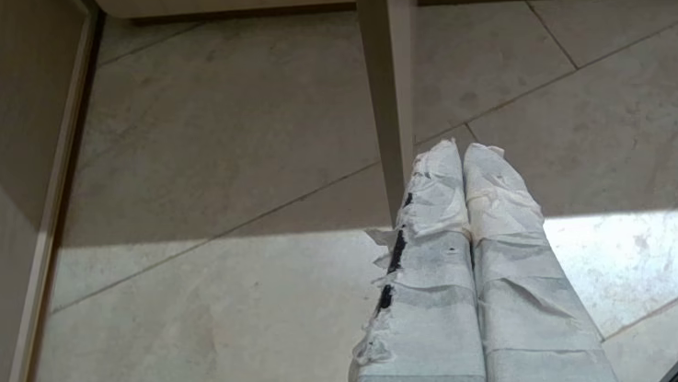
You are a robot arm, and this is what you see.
What's the camera's distance to the spot at <179, 121>?
85.6 cm

Could you estimate how far the spot at <302, 141> is from the camera?
81.9 cm

Can you tell if the spot at <669, 40> is more than 200 cm away from the camera?
no

Estimate the camera's range to the spot at <265, 294>.
73.6 cm

How far off is the spot at <173, 54> from whoever took this picture?
90.5 cm

Along the viewing direction, how far away is the spot at <575, 168>?
75.1 cm

